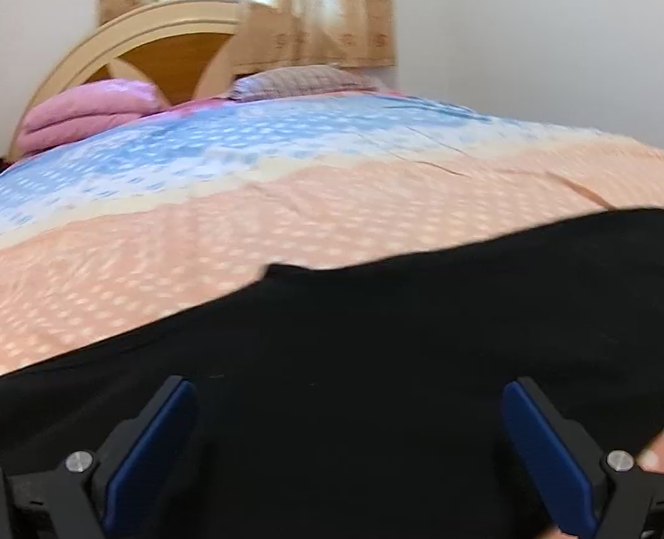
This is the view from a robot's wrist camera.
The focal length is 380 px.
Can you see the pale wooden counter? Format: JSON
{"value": false}
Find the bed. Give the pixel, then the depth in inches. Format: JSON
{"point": [297, 221], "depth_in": 12.5}
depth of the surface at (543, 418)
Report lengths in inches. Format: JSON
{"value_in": 3.2}
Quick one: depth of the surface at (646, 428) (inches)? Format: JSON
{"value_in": 4.6}
